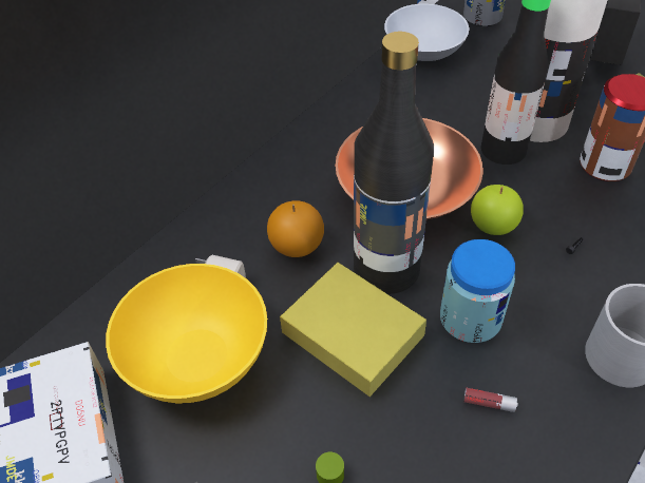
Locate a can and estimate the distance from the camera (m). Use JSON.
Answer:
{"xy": [620, 127], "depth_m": 0.817}

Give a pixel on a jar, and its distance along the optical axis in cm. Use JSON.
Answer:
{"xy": [477, 290], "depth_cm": 67.1}

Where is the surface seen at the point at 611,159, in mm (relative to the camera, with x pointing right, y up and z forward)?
(353, 100, 855)

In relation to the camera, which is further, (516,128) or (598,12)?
(516,128)

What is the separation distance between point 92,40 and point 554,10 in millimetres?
559

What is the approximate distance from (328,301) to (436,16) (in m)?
0.565

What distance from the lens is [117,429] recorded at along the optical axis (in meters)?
0.692

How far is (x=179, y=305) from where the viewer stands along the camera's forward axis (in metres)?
0.761

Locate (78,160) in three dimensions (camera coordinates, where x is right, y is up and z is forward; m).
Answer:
(-0.329, 0.109, 0.967)

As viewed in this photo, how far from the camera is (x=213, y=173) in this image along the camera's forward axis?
1.226 meters

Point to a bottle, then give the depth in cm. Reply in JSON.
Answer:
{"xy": [518, 83], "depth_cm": 81.5}

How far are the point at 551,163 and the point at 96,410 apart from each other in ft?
2.039

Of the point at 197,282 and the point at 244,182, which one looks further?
the point at 244,182

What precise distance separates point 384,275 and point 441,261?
3.52 inches

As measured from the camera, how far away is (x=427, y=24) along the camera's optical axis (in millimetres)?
1097

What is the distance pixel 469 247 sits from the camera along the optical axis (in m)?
0.697

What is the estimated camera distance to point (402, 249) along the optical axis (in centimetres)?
72.8

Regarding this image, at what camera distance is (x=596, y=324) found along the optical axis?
2.285 ft

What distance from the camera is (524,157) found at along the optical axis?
36.12 inches

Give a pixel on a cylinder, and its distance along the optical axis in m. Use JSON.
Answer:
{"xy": [329, 469], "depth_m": 0.636}

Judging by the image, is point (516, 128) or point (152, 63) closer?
point (516, 128)
